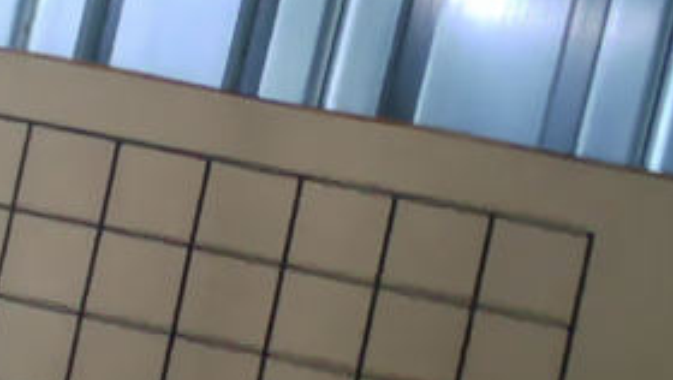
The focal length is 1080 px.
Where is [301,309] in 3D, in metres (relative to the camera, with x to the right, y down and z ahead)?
(-0.009, 0.030, 0.268)

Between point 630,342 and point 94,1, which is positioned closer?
point 630,342

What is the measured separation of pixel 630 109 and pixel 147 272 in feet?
0.414

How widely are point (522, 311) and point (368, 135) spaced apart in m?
0.057

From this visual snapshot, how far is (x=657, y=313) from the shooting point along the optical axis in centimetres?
26.6

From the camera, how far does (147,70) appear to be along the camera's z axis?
0.929ft

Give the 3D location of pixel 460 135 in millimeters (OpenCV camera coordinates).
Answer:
(30, -13, 273)

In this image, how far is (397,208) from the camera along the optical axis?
0.271 metres

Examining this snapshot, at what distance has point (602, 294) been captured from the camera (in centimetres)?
26.7

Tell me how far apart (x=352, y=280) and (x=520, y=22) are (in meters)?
0.077

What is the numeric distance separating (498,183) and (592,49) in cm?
4.1

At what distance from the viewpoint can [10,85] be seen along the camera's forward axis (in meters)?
0.279

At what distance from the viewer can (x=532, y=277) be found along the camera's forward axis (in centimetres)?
26.8

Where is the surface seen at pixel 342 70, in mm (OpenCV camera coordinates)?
(1, -30, 281)

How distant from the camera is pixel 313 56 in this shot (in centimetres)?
28.2

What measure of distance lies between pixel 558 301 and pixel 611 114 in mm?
48

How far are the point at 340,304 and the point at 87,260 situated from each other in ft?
0.214

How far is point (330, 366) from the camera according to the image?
10.50 inches

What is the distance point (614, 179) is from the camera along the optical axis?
0.886 ft
